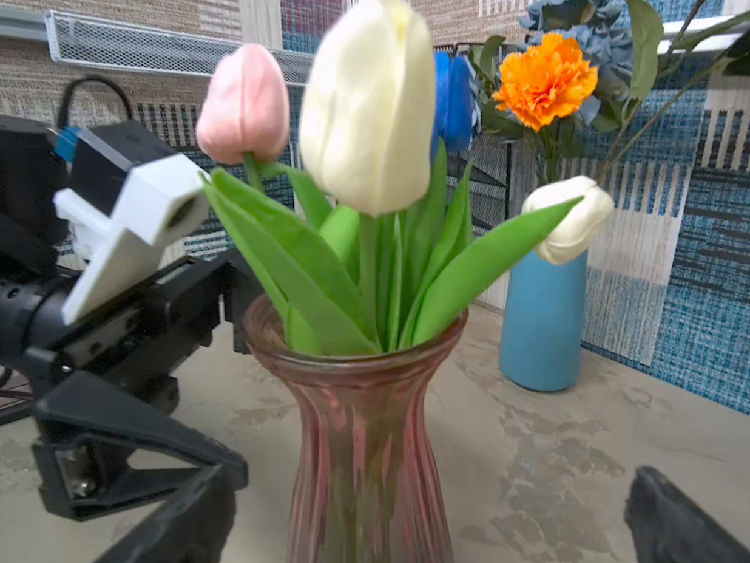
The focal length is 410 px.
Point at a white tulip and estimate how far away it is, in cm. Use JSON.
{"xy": [369, 101], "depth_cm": 8.4}
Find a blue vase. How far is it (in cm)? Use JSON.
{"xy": [547, 288], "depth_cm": 45.5}
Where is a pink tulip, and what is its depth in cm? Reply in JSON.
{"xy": [243, 124], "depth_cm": 16.1}
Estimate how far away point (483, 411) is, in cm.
46.4
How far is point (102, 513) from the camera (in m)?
0.179
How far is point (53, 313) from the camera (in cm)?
20.7
